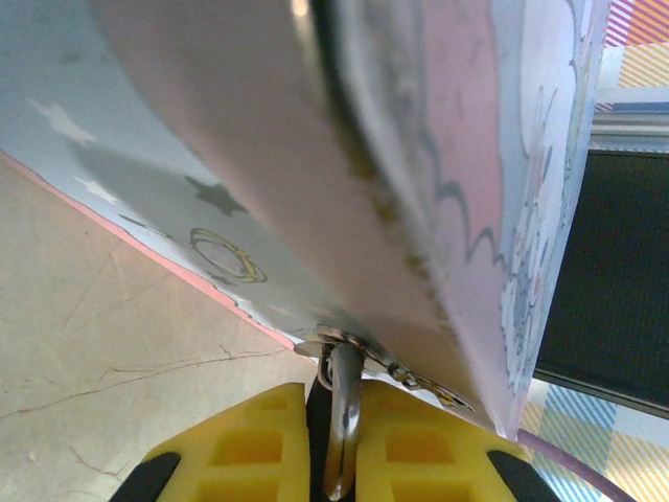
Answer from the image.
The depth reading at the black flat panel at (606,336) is 41.3 centimetres.
